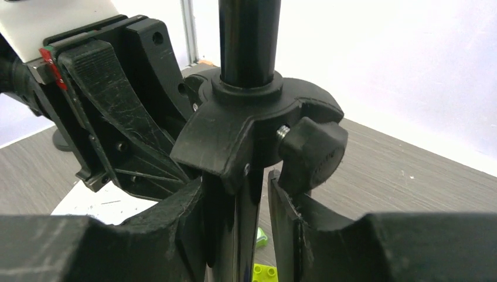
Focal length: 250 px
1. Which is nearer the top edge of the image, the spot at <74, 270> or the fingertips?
The fingertips.
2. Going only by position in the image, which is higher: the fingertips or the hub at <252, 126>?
The hub at <252, 126>.
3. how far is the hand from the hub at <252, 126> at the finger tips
2.5 inches.
